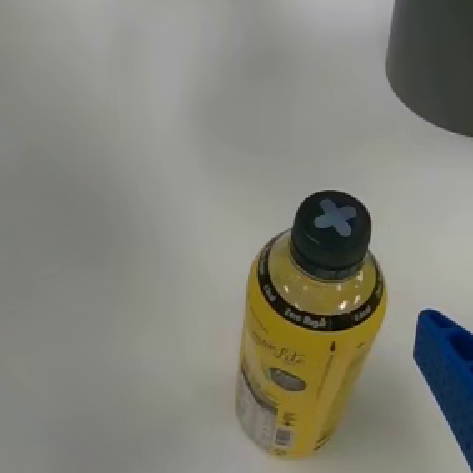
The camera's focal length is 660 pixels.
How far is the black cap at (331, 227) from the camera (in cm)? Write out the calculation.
Physical size ≈ 3.5 cm
Edges: (331, 190), (331, 277)
Apparent size = 277 - 190 = 87 px
Distance from the camera = focal length × physical size / apparent size = 660 × 3.5 / 87 = 26.6 cm
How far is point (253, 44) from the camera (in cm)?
65.6
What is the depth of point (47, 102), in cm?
60.1
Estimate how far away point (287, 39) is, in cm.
66.1
